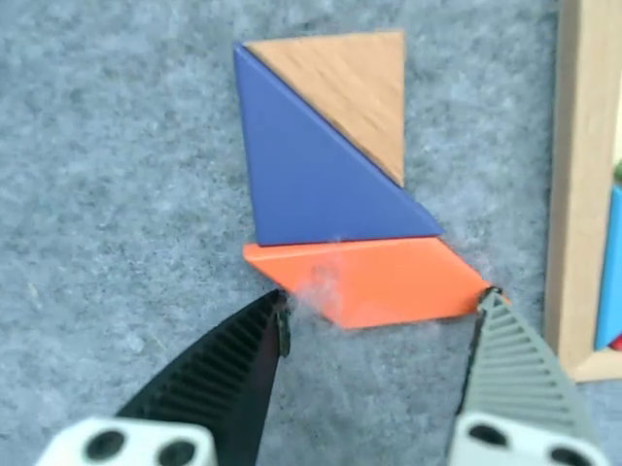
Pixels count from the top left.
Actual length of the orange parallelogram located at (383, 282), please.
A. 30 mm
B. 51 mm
B.
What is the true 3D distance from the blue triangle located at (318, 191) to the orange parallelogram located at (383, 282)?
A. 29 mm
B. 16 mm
A.
